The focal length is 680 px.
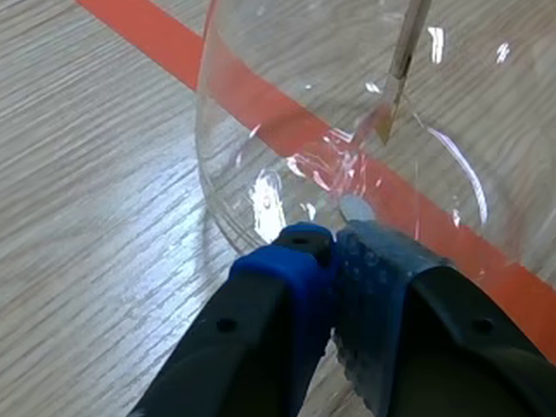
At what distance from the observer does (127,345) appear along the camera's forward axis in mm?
166

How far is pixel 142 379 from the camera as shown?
6.32 inches

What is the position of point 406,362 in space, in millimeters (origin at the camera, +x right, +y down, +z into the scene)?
(20, 24, 104)

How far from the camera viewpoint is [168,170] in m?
0.200

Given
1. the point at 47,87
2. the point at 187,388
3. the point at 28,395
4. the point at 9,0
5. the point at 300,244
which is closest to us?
the point at 187,388

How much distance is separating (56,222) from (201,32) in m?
0.090

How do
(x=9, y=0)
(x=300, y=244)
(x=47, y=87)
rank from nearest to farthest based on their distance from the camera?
(x=300, y=244)
(x=47, y=87)
(x=9, y=0)

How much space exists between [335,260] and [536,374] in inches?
1.98

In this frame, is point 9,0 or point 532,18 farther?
point 9,0

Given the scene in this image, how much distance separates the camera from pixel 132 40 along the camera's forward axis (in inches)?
9.16

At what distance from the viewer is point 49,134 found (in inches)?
8.06

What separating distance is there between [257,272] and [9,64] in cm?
15.2

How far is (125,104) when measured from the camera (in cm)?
21.5

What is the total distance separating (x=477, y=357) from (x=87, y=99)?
0.539ft

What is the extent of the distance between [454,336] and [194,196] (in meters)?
0.118

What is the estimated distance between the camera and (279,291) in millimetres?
102

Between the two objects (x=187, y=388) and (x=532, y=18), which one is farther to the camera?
(x=532, y=18)

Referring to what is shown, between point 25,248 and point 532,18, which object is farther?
point 25,248

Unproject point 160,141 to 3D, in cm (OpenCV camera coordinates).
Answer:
(-3.5, -2.0, 20.7)

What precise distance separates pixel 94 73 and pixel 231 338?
0.155 meters

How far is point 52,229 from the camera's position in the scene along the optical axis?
0.184 meters

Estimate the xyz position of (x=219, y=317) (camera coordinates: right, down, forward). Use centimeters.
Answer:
(-0.8, 1.5, 9.4)

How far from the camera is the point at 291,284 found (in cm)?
10.7
